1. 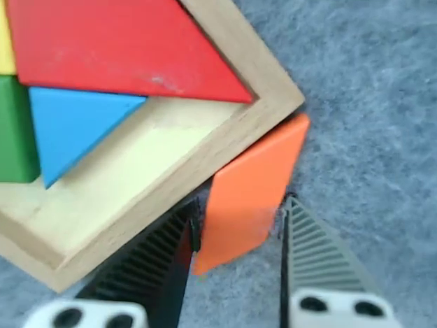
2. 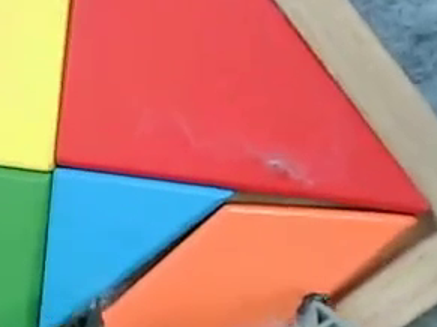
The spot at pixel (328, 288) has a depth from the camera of 12 centimeters.
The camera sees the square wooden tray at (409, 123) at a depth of 12 centimeters.
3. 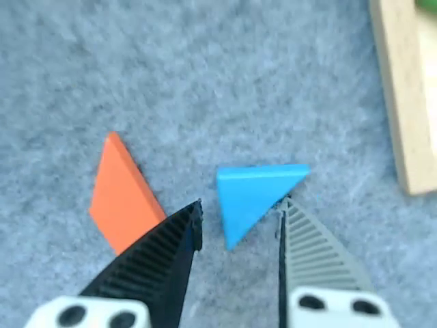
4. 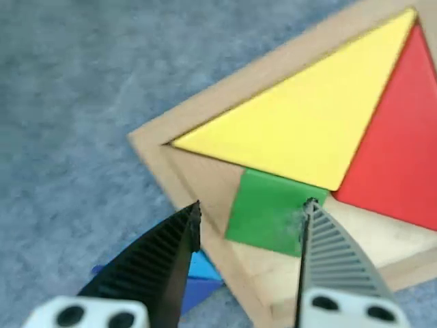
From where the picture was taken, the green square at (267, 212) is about 13 centimeters away.
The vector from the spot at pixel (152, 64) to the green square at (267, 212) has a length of 8 centimeters.
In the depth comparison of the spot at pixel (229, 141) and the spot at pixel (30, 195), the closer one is the spot at pixel (229, 141).
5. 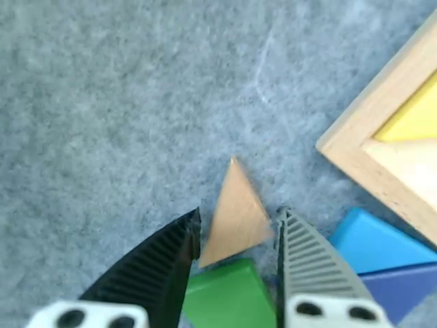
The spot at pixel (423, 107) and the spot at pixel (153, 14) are 9 centimeters apart.
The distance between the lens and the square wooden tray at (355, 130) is 10 centimeters.
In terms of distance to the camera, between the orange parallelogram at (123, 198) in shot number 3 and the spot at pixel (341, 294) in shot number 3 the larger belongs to the orange parallelogram at (123, 198) in shot number 3.
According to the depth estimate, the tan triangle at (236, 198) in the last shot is 11 centimeters from the camera.
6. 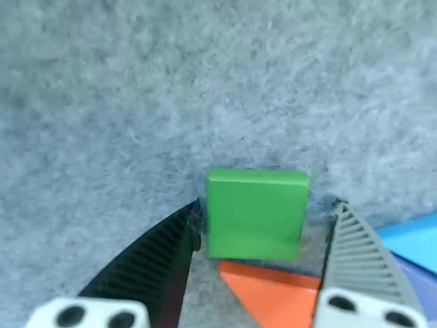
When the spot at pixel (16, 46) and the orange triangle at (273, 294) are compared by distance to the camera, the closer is the spot at pixel (16, 46).
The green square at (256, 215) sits 11 centimeters from the camera.
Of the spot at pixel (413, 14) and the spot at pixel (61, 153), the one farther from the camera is the spot at pixel (61, 153).
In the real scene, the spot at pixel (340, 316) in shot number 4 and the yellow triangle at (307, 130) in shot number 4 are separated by 7 centimeters, point to point.
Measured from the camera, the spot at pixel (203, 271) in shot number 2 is 13 centimeters away.
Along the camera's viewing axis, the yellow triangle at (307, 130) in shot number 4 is 12 centimeters out.
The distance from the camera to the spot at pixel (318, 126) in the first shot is 11 centimeters.
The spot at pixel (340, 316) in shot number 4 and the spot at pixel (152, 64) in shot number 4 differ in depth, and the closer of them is the spot at pixel (340, 316) in shot number 4.
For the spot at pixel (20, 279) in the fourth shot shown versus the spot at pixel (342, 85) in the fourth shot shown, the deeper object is the spot at pixel (20, 279) in the fourth shot shown.
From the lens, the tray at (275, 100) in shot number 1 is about 9 centimeters away.
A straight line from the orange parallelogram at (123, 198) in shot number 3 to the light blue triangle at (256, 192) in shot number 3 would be 5 centimeters long.
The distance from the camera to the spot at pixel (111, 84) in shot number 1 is 9 centimeters.
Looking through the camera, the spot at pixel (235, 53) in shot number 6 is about 10 centimeters away.
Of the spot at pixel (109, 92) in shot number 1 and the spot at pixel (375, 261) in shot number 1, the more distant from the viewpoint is the spot at pixel (375, 261) in shot number 1.
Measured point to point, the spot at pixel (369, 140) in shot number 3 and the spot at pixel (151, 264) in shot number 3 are 9 centimeters apart.
